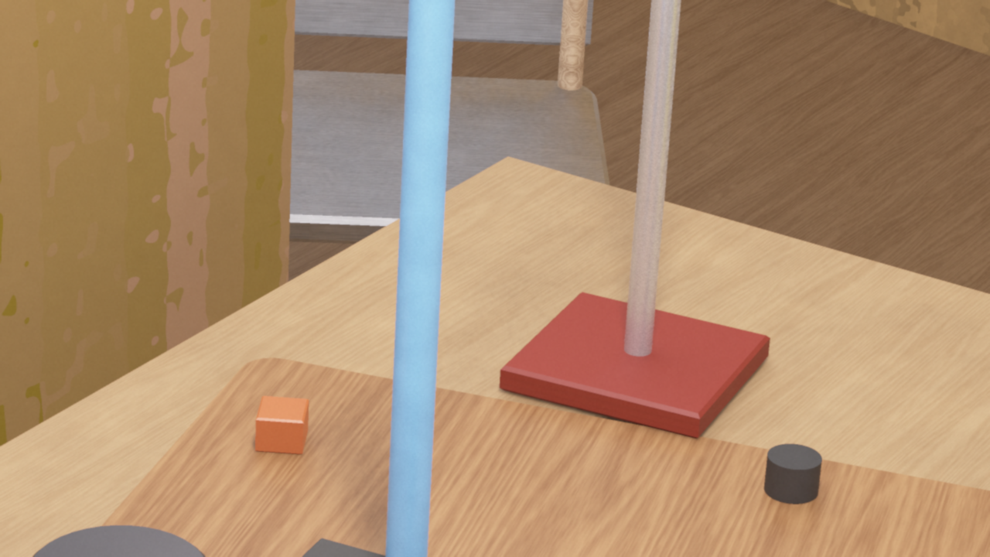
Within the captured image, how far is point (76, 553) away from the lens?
3.791 feet

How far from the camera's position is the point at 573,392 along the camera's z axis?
155.1 cm

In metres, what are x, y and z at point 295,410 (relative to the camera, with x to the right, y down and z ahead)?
(-0.102, 0.067, 1.495)

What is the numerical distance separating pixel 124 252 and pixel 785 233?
93.70 inches

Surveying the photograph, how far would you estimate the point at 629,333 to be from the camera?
158.0 cm

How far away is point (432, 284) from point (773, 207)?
2977 millimetres

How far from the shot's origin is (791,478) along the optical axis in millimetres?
1467

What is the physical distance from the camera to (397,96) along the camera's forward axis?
128.98 inches

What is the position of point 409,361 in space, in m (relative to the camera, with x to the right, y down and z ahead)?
(-0.037, 0.036, 1.286)

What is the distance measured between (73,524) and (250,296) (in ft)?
1.894

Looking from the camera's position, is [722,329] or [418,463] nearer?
[418,463]

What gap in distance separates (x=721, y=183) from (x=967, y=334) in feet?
8.617

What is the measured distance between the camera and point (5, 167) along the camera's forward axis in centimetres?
171.9

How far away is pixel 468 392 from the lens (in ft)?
5.148

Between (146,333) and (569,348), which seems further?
(146,333)

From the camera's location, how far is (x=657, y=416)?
5.035 feet

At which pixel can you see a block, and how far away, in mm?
[281,425], 1486 mm

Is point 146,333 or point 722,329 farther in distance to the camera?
point 146,333
